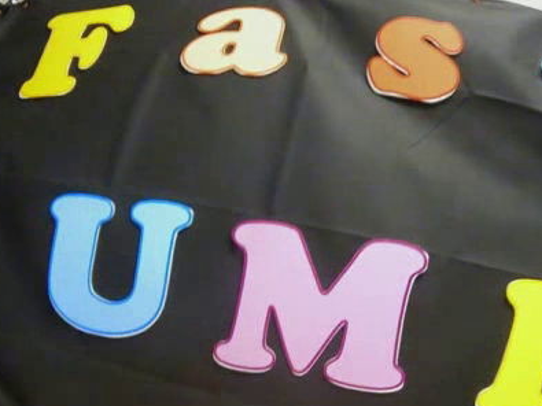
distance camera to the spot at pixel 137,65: 98.0 cm.
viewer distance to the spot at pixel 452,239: 75.2 cm.
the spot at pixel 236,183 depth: 85.1 cm.
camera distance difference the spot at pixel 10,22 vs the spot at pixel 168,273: 33.4 cm.
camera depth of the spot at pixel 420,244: 75.9 cm.
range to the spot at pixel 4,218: 94.5 cm.
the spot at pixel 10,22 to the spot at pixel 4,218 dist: 78.8 cm.
